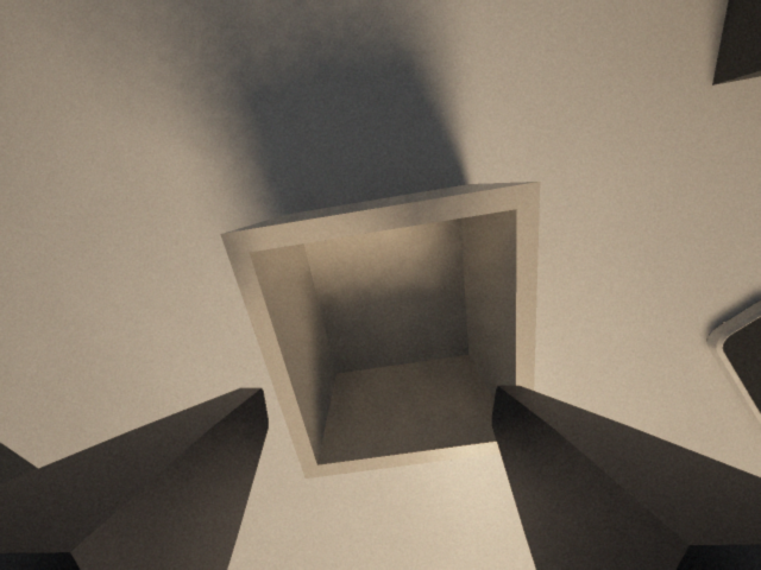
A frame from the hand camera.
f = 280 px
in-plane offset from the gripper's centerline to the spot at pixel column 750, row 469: 0.286 m to the right / 0.151 m down.
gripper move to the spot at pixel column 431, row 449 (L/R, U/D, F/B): 0.021 m to the right / 0.049 m down / 0.028 m forward.
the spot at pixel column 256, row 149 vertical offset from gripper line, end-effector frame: 0.073 m up.
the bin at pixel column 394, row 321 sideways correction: 0.009 m to the right.
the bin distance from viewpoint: 0.165 m.
